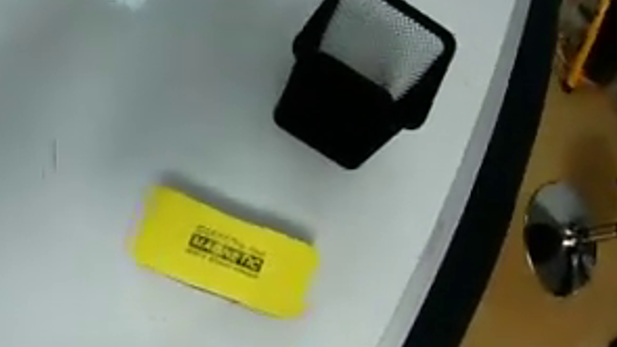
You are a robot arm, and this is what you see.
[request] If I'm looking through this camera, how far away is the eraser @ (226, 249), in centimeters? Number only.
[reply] 26.1
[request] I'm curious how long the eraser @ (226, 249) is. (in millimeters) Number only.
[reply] 111
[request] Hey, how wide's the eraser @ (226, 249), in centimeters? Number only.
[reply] 4.7
